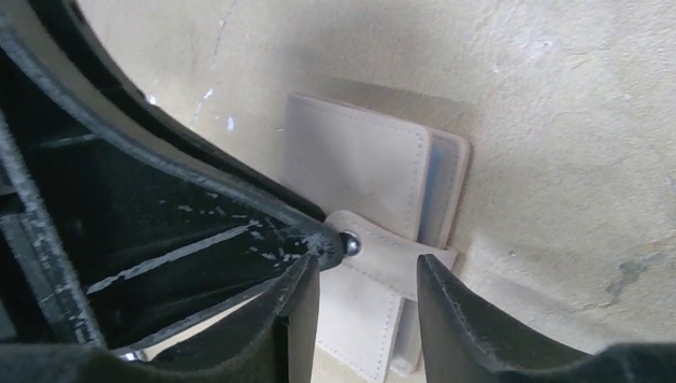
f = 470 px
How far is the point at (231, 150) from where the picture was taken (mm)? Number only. 244
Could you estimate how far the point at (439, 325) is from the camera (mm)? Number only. 98
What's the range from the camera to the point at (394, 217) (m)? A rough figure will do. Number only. 0.17
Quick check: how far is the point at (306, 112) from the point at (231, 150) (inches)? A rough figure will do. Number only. 3
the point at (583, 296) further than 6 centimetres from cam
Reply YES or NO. YES
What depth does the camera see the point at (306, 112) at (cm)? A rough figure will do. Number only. 19
